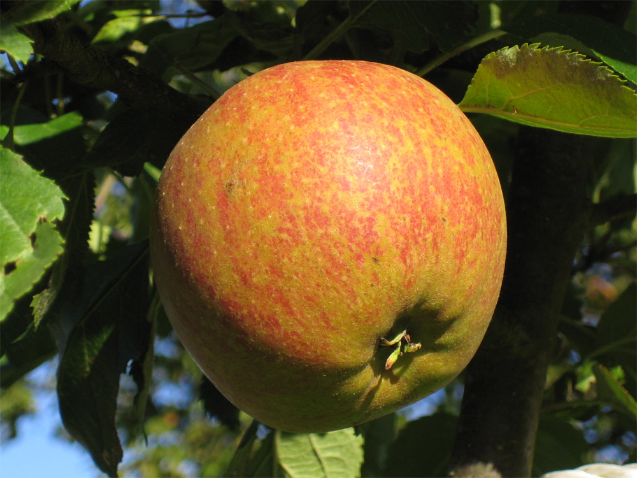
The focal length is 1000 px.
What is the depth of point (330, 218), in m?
0.194
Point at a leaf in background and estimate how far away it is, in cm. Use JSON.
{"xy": [72, 254], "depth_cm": 26.3}
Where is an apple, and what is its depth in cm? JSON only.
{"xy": [329, 241], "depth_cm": 19.4}
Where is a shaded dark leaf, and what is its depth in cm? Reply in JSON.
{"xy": [135, 141], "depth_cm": 25.9}
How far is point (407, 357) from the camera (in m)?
0.216
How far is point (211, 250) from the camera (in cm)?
19.9
